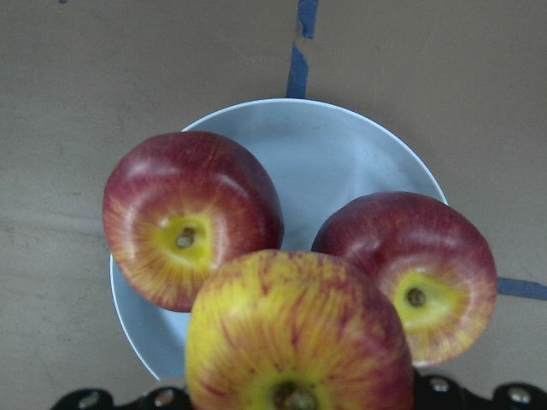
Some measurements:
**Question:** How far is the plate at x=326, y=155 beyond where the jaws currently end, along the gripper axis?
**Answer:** 2.1 in.

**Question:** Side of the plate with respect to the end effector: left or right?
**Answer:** Right.

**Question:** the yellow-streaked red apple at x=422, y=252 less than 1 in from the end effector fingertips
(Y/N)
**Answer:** N.

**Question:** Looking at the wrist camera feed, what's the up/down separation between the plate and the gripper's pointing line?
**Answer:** 3.1 in up.

